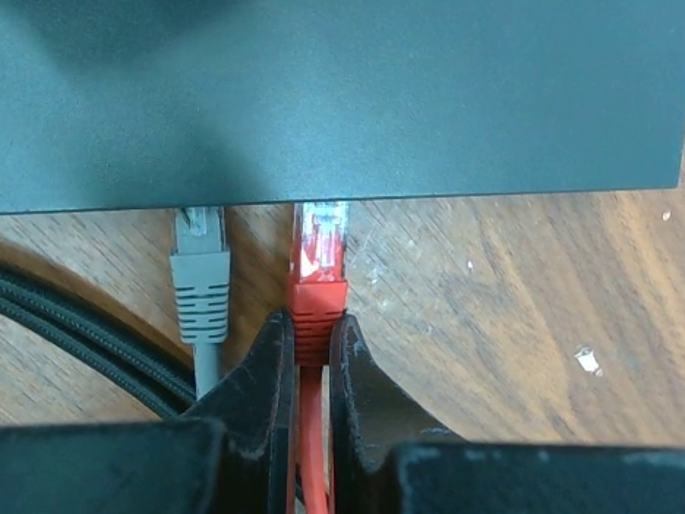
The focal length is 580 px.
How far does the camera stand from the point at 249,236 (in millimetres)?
144

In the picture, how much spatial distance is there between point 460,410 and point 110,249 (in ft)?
0.36

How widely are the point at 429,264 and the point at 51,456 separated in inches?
5.24

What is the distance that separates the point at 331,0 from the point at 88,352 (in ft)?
0.32

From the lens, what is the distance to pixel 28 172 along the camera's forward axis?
0.347 feet

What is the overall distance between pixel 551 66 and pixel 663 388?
0.12m

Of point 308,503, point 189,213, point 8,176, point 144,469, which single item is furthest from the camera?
point 308,503

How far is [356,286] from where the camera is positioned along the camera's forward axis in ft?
0.51

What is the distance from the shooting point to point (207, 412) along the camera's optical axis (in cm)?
8.3

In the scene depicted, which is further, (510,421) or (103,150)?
(510,421)

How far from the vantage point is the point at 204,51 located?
0.11m

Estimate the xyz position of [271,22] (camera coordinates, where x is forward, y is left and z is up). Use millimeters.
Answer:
(109, 14, 45)

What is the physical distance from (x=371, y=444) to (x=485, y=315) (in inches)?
4.08

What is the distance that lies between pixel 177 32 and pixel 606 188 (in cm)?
10.0

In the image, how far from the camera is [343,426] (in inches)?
3.20

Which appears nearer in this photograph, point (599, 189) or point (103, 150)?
point (103, 150)

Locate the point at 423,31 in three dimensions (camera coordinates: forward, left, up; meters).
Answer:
(0.117, -0.016, 0.046)

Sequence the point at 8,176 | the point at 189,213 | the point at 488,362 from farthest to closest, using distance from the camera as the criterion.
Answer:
1. the point at 488,362
2. the point at 189,213
3. the point at 8,176

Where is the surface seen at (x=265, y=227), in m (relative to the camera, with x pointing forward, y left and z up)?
(0.145, 0.019, 0.007)

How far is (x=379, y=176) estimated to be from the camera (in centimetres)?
12.2

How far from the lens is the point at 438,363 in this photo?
0.549 feet

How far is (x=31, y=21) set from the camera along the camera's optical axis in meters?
0.10

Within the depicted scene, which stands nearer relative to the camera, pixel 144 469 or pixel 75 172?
pixel 144 469
